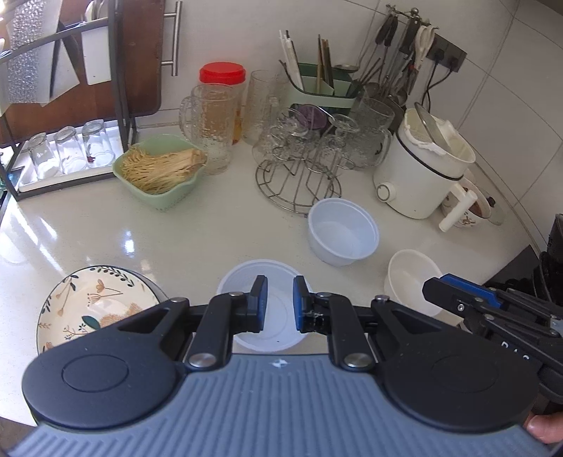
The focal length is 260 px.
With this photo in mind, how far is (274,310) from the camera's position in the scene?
1.100 feet

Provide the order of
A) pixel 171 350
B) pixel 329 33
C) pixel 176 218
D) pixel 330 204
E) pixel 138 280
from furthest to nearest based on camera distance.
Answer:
pixel 329 33, pixel 330 204, pixel 176 218, pixel 138 280, pixel 171 350

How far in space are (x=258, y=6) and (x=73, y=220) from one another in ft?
1.72

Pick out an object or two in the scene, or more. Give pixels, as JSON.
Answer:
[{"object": "wire rack", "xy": [299, 183]}]

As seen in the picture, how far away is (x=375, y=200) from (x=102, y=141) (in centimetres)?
56.2

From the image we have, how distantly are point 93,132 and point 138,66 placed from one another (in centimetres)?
14.5

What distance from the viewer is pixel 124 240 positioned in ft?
1.14

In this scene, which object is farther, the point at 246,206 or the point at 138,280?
the point at 246,206

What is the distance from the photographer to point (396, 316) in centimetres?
8.8

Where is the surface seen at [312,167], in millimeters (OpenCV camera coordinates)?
(63, -109, 527)

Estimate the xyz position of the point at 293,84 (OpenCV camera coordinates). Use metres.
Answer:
(0.025, -0.269, 0.474)

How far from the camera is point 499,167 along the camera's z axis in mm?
737

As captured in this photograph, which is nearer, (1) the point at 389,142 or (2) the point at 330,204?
(2) the point at 330,204

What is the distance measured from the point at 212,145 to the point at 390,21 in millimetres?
475

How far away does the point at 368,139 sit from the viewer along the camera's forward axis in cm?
51.2

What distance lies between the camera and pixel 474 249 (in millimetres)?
503

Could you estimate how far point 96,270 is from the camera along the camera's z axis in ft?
0.86

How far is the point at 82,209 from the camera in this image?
36.1 cm
